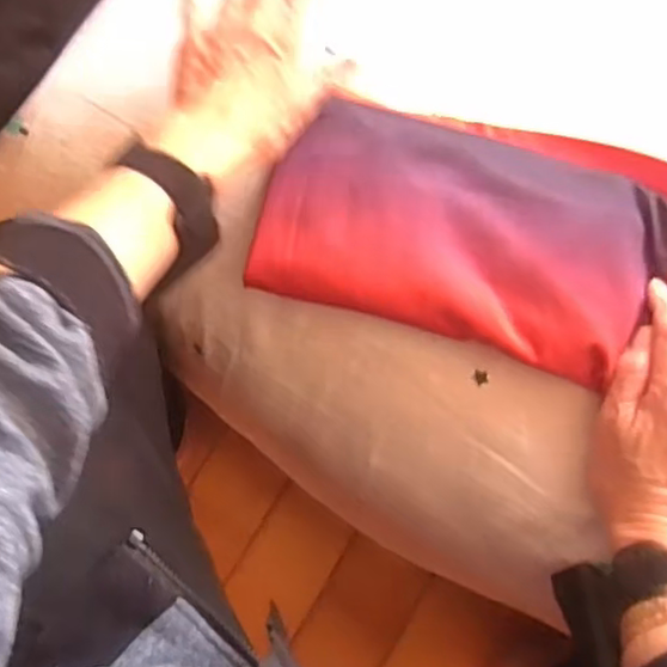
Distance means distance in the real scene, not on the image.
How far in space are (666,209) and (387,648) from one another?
53.9 centimetres

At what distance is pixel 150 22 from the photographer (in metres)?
0.559

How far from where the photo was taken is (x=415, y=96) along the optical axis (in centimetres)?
60.9

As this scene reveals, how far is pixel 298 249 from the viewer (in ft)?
1.670

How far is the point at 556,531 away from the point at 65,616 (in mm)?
322

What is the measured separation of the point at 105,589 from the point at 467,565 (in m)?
0.284

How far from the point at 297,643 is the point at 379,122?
0.558 meters

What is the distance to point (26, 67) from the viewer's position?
505 millimetres

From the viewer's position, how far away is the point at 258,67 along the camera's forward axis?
461 millimetres

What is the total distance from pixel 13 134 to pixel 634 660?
504 millimetres

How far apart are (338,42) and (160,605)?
415 millimetres

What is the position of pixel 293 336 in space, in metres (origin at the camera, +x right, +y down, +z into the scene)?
(-0.032, 0.001, 0.541)

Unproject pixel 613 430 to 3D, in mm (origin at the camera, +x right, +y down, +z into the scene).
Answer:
(163, 58, 523)

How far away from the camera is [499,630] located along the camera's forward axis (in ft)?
2.947

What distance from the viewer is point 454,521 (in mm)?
574

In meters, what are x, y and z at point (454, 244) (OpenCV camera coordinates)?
(0.070, -0.057, 0.516)

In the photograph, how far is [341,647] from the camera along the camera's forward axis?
85.3 cm

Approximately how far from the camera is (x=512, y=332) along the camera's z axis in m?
0.512
